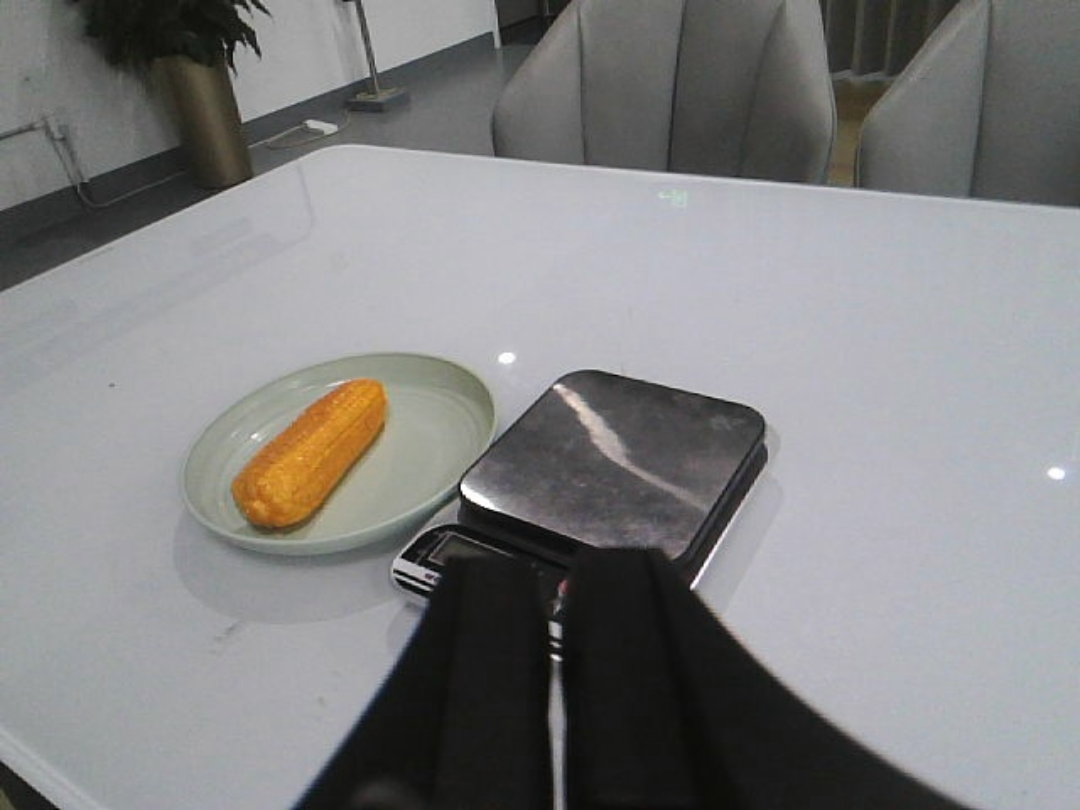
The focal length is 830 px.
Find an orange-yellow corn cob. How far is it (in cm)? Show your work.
Location: (294, 473)
Edges: (289, 427), (339, 477)
Span in the image = sqrt((339 - 289)^2 + (477 - 427)^2) = 71 px
Actual span ≈ 4.3 cm
Depth = focal length * actual span / span in the image = 830 * 4.3 / 71 = 50.3 cm
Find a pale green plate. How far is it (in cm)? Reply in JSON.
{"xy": [441, 414], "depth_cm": 56.4}
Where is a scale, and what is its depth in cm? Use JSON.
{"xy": [613, 463], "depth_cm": 45.3}
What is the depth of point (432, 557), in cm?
42.9
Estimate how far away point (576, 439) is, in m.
0.474
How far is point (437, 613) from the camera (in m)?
0.099
